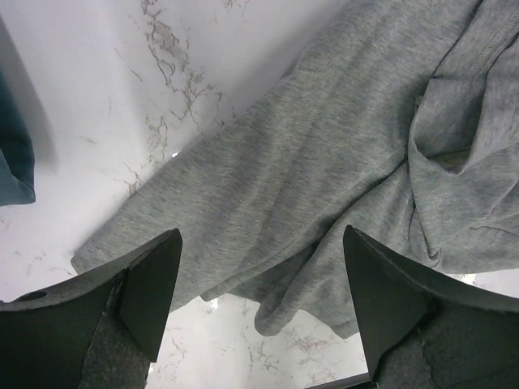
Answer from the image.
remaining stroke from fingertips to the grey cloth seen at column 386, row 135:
3.3 inches
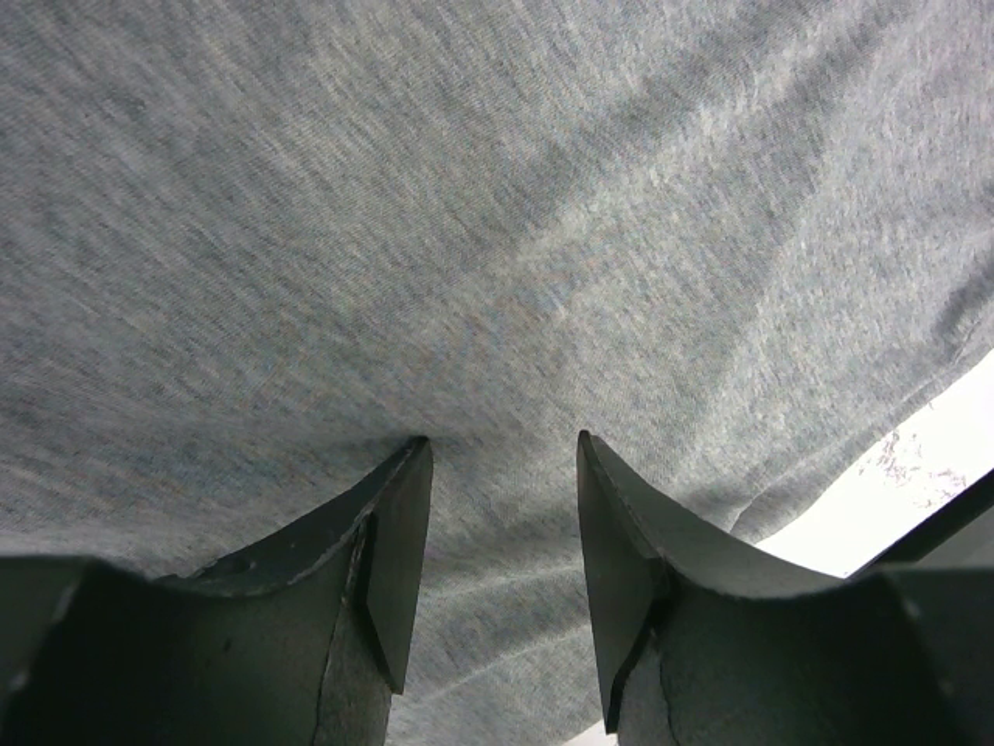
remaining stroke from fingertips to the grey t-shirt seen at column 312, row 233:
0.5 inches
